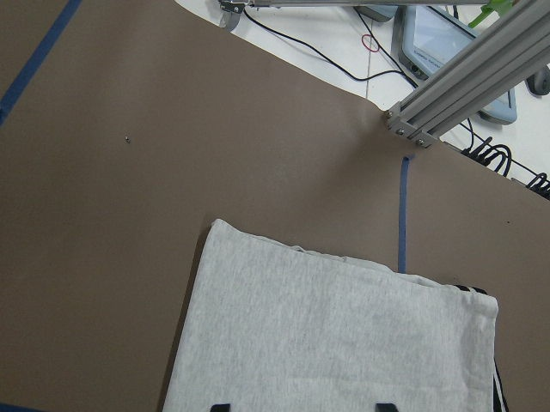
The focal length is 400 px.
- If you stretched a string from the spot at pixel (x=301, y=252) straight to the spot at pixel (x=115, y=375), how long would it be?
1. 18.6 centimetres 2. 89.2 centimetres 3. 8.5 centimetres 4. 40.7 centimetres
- 1. 18.6 centimetres
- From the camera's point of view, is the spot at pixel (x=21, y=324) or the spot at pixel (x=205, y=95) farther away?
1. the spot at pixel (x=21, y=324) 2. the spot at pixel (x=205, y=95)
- 2. the spot at pixel (x=205, y=95)
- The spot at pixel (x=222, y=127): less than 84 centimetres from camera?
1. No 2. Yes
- 2. Yes
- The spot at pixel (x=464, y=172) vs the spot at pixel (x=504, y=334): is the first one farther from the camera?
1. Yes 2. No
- 1. Yes
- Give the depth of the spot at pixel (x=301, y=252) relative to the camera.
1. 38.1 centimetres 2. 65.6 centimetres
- 1. 38.1 centimetres
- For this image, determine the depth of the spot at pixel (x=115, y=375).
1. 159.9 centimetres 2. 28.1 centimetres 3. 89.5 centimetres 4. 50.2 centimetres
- 2. 28.1 centimetres
